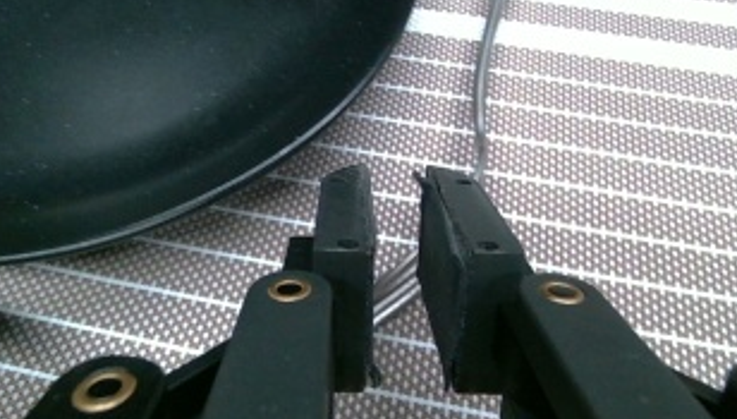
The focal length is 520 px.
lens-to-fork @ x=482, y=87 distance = 16 cm
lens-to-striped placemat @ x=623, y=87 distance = 16 cm
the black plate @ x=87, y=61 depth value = 16 cm
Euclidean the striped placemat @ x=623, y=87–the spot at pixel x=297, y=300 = 14 cm
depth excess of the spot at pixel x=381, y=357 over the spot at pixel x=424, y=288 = 2 cm
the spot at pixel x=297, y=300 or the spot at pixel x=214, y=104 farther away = the spot at pixel x=214, y=104
